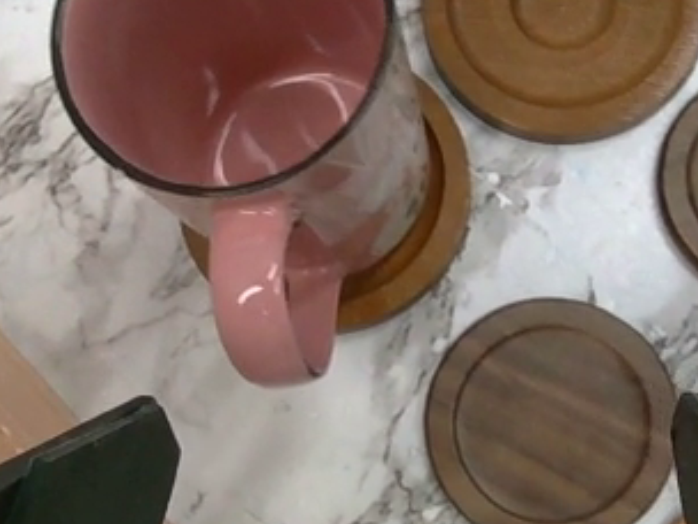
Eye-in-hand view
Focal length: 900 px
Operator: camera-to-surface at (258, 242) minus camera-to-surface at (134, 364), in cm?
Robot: Roughly -12.4 cm
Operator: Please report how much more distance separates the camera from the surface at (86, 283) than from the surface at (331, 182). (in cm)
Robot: Roughly 12.5 cm
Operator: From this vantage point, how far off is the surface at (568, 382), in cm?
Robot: Roughly 31.3 cm
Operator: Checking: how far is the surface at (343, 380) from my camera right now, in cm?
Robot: Roughly 33.3 cm
